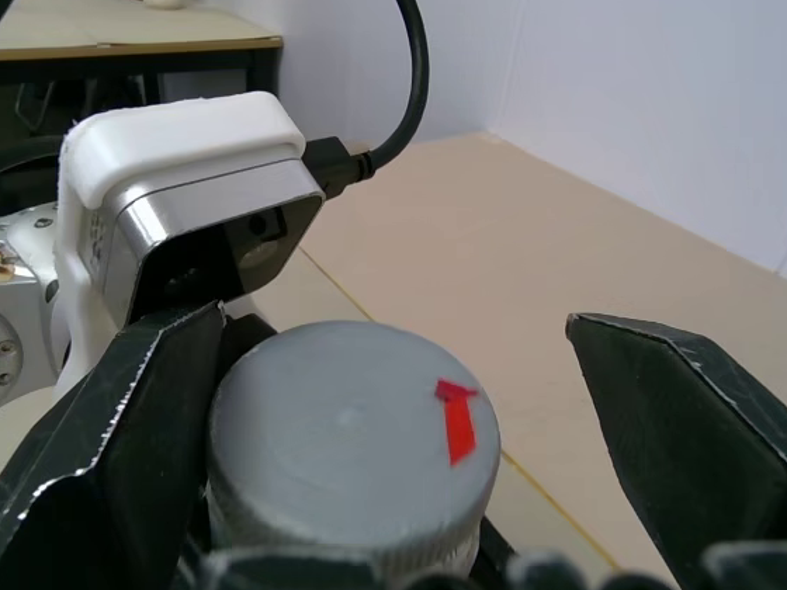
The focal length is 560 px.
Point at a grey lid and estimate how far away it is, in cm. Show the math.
Position in the image: (328, 450)
Endpoints: (209, 422), (498, 456)
Size in the image = √((498 - 209)² + (456 - 422)²) = 291 px
True size ≈ 4.3 cm
Distance = focal length · true size / size in the image = 560 · 4.3 / 291 = 8.3 cm
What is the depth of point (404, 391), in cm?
8.8
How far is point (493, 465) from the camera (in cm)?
7.9
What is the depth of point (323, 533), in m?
0.069
